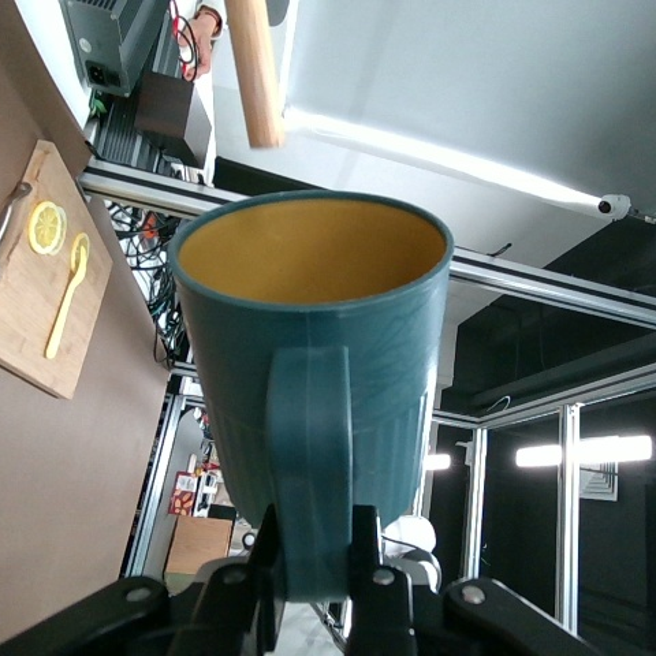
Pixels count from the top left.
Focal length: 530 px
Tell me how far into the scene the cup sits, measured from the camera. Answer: 194 mm
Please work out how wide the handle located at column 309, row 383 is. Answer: 17 mm
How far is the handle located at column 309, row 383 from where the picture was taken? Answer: 116 mm
